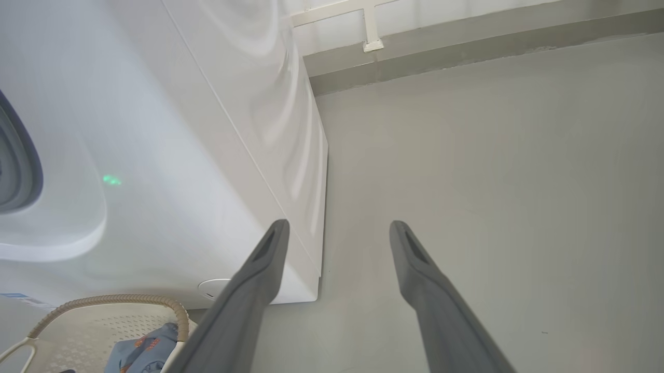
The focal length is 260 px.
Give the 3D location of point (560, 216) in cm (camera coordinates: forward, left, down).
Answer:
(40.3, -37.8, 4.5)

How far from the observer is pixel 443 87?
738mm

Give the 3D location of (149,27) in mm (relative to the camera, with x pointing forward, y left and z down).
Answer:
(142, 104, -93)

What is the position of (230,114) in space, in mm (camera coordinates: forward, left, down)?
(214, 83, -63)

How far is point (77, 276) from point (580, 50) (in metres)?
1.279

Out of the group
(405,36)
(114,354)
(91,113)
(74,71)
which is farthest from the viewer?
(405,36)

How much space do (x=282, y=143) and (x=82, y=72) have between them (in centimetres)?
20.8

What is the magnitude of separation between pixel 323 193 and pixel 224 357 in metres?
0.483

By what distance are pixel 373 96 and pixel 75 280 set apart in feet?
2.603

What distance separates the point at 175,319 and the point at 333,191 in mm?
358

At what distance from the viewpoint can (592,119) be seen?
521mm

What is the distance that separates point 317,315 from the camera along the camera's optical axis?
0.397m

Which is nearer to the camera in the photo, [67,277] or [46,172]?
[46,172]

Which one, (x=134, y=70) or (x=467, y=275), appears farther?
(x=467, y=275)

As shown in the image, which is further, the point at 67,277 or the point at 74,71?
the point at 67,277

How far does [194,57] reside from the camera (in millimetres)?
178

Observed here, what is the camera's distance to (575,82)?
618 mm

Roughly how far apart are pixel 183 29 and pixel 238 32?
0.308ft

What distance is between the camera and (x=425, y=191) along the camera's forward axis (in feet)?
1.662

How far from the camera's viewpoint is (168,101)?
0.504ft

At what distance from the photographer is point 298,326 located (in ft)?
1.291

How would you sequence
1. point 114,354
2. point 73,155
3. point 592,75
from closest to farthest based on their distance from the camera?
1. point 73,155
2. point 114,354
3. point 592,75

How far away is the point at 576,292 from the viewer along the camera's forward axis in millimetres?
327
